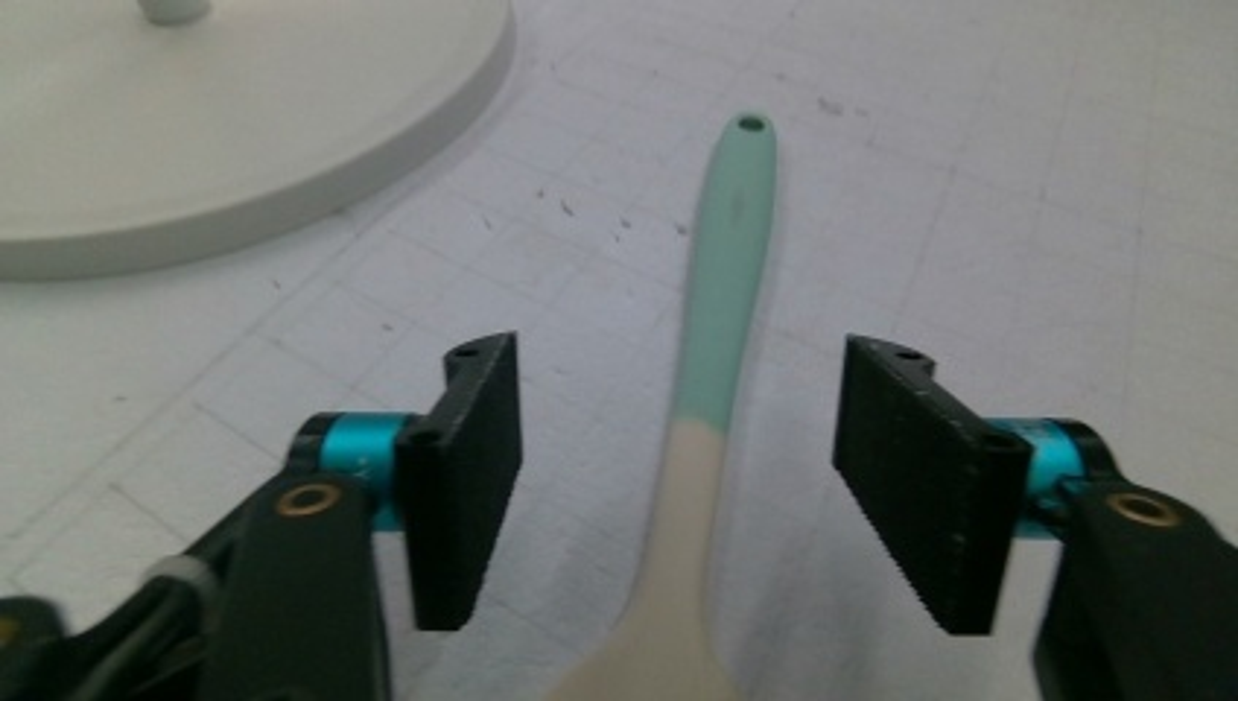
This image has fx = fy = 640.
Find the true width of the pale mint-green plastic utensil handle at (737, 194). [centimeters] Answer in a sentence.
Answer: The pale mint-green plastic utensil handle at (737, 194) is approximately 1.6 cm in width.
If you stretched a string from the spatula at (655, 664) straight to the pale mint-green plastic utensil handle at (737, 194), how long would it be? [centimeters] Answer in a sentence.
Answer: The pale mint-green plastic utensil handle at (737, 194) lies at a distance from the spatula at (655, 664) of about 11.6 cm.
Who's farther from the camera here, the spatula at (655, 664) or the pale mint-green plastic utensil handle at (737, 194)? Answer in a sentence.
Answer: Between the spatula at (655, 664) and the pale mint-green plastic utensil handle at (737, 194), the greater distance from the camera belongs to the pale mint-green plastic utensil handle.
